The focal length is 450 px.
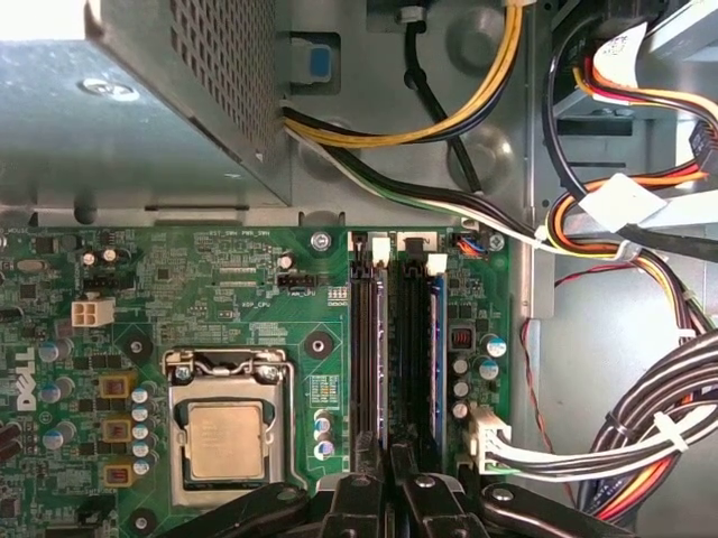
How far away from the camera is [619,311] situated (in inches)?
8.05

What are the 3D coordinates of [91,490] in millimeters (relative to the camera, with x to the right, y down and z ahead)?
(-112, 91, 186)

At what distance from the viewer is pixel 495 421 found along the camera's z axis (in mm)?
169

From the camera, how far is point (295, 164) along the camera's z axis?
7.59 inches

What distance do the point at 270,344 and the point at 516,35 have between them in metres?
0.140

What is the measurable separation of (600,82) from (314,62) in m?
0.114

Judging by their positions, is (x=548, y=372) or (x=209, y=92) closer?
(x=209, y=92)

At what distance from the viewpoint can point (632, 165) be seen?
0.192 meters

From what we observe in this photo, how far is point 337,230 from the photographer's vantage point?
0.608 feet

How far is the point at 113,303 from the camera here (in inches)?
7.17

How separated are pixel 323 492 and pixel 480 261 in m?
0.118

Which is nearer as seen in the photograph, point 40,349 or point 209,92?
point 209,92

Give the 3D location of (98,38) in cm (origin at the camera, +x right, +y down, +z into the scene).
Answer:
(-2.5, -2.3, 4.3)

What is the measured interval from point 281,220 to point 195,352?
0.066m

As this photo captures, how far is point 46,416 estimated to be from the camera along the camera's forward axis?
0.606ft

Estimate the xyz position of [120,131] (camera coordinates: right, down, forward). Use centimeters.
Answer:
(-4.0, -2.4, 7.4)

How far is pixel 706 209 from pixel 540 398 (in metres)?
0.128

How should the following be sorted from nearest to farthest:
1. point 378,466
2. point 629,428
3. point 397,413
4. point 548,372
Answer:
point 378,466 < point 629,428 < point 397,413 < point 548,372

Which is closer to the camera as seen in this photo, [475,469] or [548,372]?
[475,469]

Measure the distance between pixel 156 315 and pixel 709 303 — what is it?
20.4 centimetres

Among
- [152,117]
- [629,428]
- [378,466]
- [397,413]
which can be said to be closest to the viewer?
[152,117]

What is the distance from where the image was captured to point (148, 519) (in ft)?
0.611

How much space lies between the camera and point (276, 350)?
0.607ft
